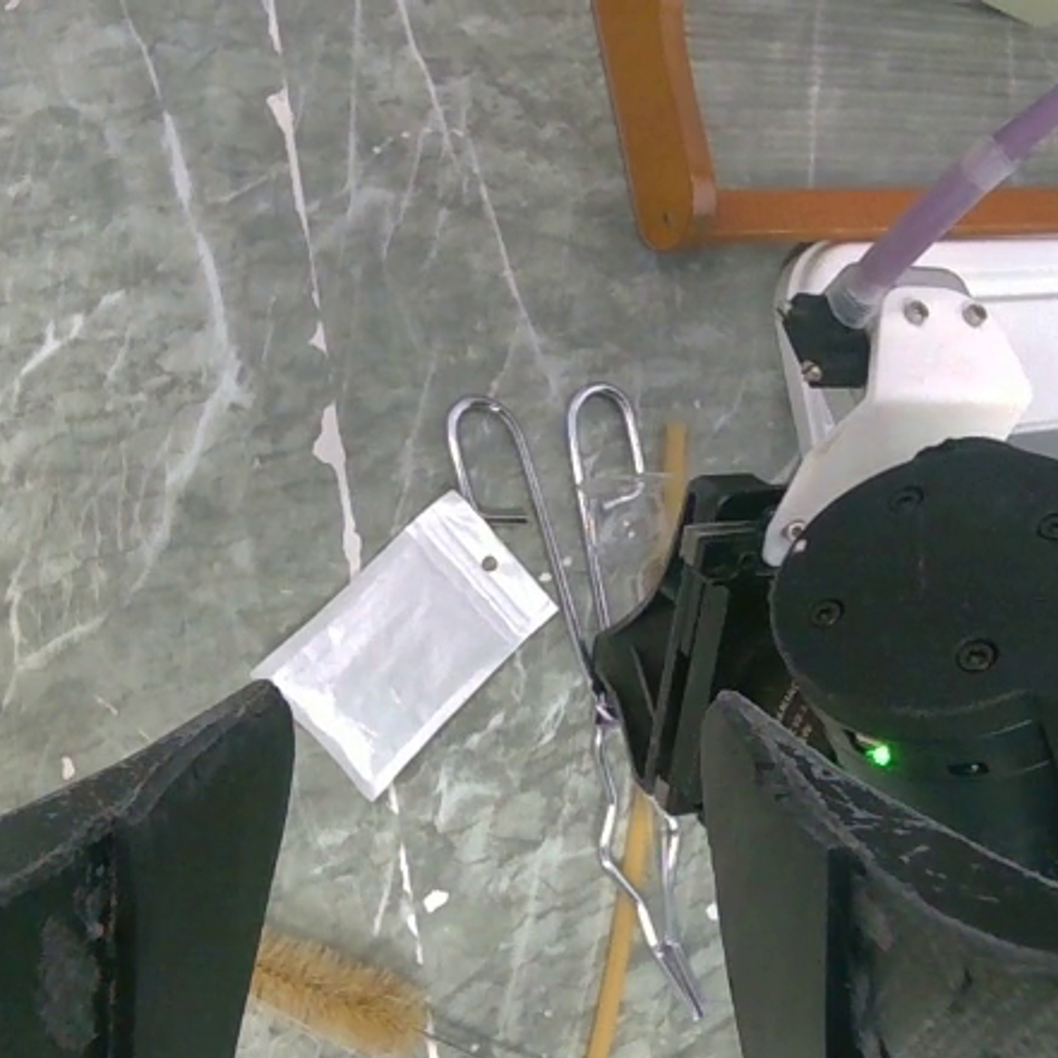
**Question:** Is the white packet less than 20 millimetres wide? Answer yes or no.
**Answer:** No

**Question:** in this photo, which way does the white packet have to slide to end up at the tube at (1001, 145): right or left?
**Answer:** Right

**Question:** To get to the tube, does the white packet need to travel up or down in the frame?
**Answer:** Up

**Question:** Seen from the camera, does the white packet have to move closer or farther to get over to the tube?
**Answer:** Closer

